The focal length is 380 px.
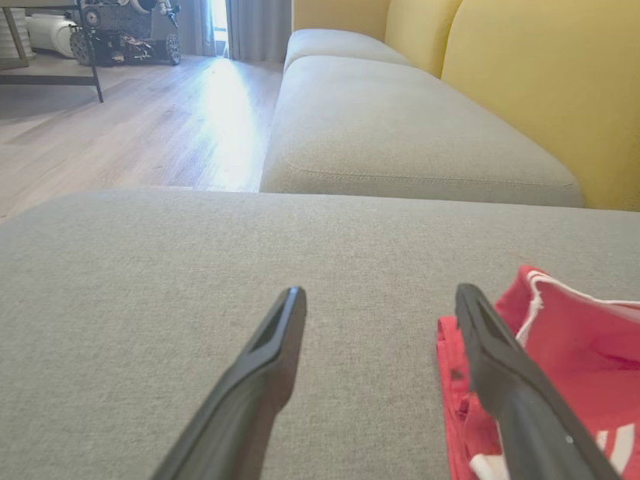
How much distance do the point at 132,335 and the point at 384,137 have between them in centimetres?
52.6

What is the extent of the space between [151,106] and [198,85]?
57.7cm

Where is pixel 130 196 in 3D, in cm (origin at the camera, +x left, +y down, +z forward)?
(19.0, -4.3, 41.8)

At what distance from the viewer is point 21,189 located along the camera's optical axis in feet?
4.036

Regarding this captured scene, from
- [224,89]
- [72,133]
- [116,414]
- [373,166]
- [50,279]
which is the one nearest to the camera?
[116,414]

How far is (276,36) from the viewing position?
3.452 m

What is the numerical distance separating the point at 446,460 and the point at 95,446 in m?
0.163

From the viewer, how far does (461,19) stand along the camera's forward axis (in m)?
1.333

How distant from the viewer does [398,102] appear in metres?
0.872

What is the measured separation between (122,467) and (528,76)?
105.1 centimetres

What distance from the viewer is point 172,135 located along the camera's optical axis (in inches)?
67.11

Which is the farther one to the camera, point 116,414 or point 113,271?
point 113,271

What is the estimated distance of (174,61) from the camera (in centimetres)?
304.3

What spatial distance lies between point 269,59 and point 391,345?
12.239ft

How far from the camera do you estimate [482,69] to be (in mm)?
1134

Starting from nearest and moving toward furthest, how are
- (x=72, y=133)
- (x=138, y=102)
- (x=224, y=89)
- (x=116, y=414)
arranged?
(x=116, y=414) → (x=72, y=133) → (x=138, y=102) → (x=224, y=89)

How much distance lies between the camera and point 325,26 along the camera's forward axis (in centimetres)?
263.4

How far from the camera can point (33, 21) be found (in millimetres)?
2895

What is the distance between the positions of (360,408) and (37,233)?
1.039 ft

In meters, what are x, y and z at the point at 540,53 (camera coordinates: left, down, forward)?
(-0.513, -0.440, 0.838)

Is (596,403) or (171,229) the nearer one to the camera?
(596,403)

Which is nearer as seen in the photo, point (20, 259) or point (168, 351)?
point (168, 351)

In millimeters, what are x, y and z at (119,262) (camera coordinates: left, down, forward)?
(148, 17, 305)
